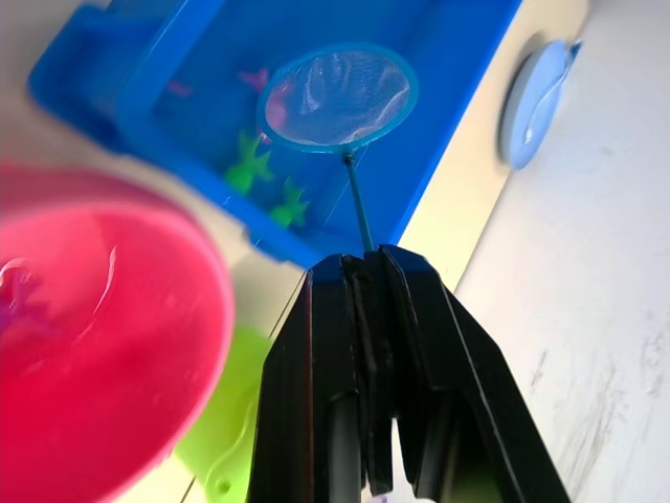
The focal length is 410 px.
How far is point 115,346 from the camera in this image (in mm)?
179

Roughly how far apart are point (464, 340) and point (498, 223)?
25.48 inches

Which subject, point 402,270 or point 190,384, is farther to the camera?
point 190,384

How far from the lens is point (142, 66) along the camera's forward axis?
0.378ft

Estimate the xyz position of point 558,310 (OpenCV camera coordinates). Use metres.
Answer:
(0.316, 0.089, 0.578)

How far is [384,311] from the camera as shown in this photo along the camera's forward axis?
73 millimetres

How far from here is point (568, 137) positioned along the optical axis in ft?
2.068

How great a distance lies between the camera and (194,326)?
0.168 meters

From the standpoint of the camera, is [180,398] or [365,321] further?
[180,398]

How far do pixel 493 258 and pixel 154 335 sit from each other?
0.578 m

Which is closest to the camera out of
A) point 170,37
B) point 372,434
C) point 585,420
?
point 372,434

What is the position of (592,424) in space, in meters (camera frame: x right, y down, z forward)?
(0.330, 0.228, 0.521)

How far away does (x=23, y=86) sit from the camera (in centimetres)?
15.2

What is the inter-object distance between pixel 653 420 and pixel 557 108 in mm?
460

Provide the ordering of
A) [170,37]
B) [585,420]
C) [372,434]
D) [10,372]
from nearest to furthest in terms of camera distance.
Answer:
[372,434], [170,37], [10,372], [585,420]

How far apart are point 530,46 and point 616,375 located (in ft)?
1.458

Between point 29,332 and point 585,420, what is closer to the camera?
point 29,332

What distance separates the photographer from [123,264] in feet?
0.569

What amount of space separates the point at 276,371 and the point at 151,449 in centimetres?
12.7

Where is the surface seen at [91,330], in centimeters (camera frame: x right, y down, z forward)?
(-10.8, 3.7, 18.0)

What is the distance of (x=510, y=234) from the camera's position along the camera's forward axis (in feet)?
2.117

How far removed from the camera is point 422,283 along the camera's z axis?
2.79 inches
